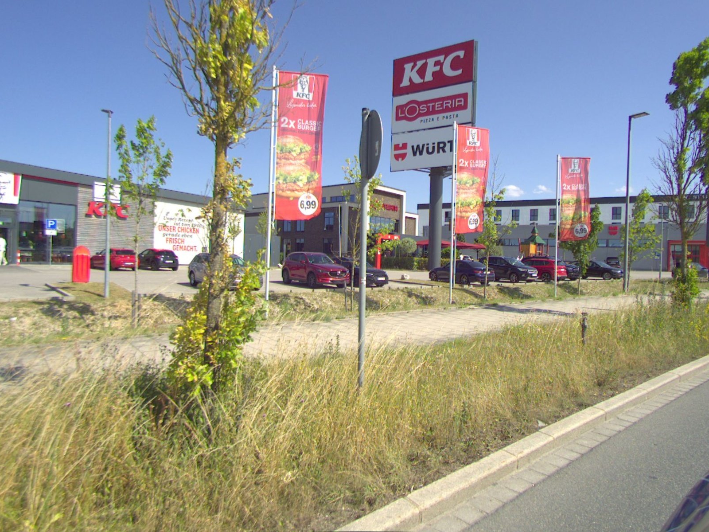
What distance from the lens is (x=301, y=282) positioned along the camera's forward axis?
2376cm

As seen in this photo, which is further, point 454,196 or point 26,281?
point 26,281

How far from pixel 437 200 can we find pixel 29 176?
31327 mm

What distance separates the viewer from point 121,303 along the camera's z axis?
45.8 ft

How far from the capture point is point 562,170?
68.6ft

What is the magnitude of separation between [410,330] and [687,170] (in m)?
7.68

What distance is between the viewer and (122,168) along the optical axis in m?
11.0

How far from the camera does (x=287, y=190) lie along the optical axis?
12.3 meters

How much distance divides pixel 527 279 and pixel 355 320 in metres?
22.0

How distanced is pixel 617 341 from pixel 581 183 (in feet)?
51.6

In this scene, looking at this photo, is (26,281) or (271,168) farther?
(26,281)

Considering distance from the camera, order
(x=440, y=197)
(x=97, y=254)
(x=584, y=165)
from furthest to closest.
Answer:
(x=440, y=197)
(x=97, y=254)
(x=584, y=165)

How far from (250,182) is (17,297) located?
14220mm

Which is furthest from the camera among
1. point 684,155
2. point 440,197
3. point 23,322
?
point 440,197

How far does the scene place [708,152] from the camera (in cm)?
1033

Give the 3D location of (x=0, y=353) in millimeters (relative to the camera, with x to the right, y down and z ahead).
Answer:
(-4597, 1086, 5810)

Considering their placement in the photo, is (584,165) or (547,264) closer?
(584,165)

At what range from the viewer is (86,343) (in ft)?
21.1

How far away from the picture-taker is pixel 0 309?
12.1 metres

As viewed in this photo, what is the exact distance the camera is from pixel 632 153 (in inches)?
699

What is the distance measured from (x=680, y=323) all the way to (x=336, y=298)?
12.5 meters

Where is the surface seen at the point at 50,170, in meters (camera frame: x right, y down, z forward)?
(-20.40, -6.21, 29.86)

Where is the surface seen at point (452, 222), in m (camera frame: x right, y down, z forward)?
(3.68, -1.56, 16.44)
